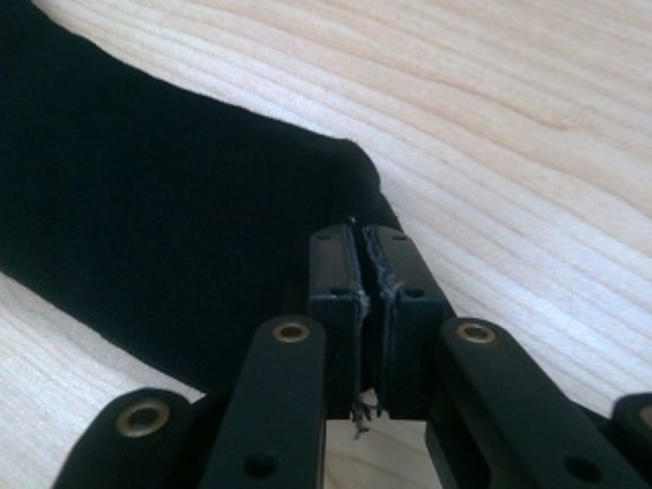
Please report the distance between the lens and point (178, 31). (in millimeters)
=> 167mm
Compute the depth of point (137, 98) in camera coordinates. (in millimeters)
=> 151mm
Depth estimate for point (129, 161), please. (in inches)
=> 5.5in
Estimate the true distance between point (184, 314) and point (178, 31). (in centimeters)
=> 11.5cm
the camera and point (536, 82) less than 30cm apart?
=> Yes
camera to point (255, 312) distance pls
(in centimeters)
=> 11.3cm
